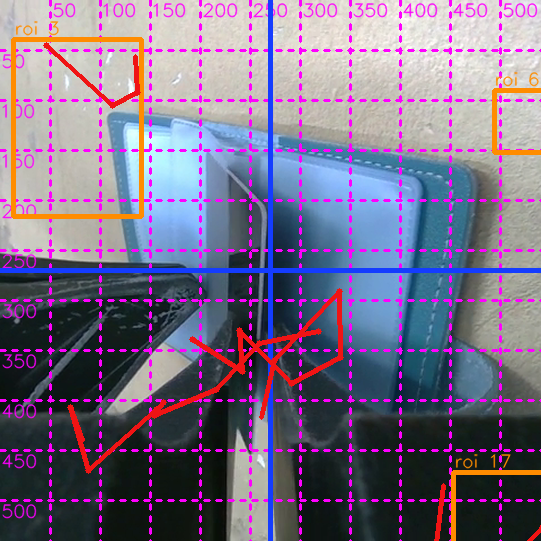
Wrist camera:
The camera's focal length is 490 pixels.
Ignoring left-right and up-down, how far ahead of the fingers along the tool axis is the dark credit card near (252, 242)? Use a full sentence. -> The gripper's remaining advance to be level with the dark credit card near (252, 242) is 1.6 cm.
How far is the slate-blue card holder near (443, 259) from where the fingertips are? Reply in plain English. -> Straight-line range from the fingertips to the slate-blue card holder near (443, 259): 6.3 cm.
